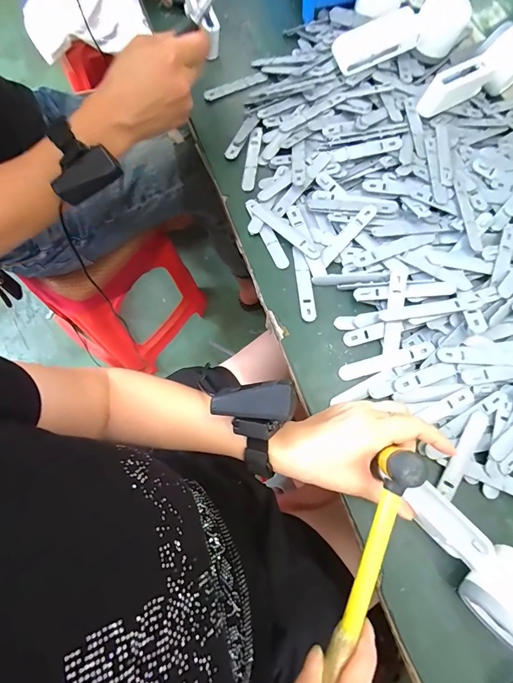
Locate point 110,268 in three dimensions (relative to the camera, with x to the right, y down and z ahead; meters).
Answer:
(-0.296, -0.147, 0.710)

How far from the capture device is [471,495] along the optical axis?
318mm

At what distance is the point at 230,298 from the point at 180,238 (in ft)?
0.987

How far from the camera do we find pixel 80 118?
14.12 inches

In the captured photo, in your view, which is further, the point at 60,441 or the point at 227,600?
the point at 227,600

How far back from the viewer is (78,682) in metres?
0.153

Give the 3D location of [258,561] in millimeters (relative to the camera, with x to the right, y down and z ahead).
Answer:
(2, 286, 451)

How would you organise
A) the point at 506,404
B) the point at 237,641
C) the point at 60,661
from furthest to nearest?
1. the point at 506,404
2. the point at 237,641
3. the point at 60,661

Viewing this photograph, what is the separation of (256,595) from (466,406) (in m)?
0.338

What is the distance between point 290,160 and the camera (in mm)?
422

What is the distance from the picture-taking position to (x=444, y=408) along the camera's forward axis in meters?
0.329

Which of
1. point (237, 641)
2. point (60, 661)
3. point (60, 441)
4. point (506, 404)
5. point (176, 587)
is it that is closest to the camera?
point (60, 661)

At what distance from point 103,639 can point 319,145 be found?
18.96 inches

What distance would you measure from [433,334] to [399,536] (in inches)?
7.66

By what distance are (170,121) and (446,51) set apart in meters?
0.382

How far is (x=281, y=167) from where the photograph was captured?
1.380ft

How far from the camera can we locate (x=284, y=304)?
374mm

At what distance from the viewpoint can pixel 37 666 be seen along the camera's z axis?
147 mm

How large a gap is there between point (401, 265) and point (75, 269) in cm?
57.8

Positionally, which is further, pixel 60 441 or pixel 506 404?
pixel 506 404

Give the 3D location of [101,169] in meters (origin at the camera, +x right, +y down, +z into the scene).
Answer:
(-0.158, -0.176, 0.359)

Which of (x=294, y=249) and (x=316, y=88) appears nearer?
(x=294, y=249)

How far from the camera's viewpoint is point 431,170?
15.39 inches
